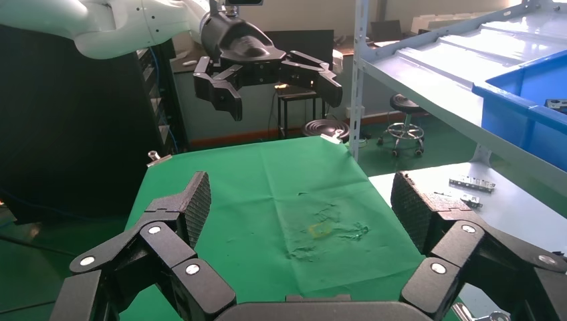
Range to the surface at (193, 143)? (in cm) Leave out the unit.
250.0

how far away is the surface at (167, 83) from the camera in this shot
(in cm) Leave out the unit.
194.7

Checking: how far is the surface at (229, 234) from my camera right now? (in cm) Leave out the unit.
61.1

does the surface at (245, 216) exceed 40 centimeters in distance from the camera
yes

